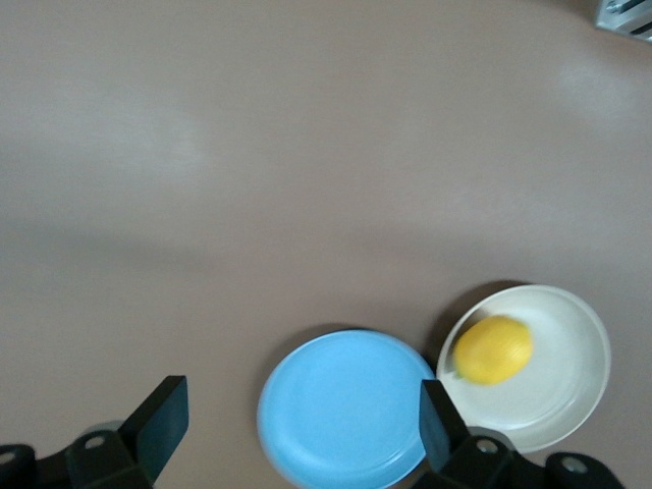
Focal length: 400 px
[request] Let me know the depth of the point at [110, 104]. Measure in mm. No need to be exact. Return JSON.
[reply] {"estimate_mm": 396}
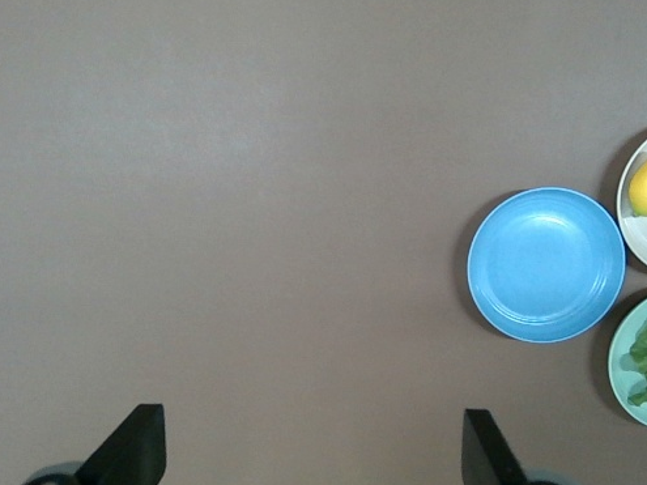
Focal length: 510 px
[request] Let me know the depth of the point at [374, 369]. Measure in mm. No need to be exact. Return JSON.
[reply] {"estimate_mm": 677}
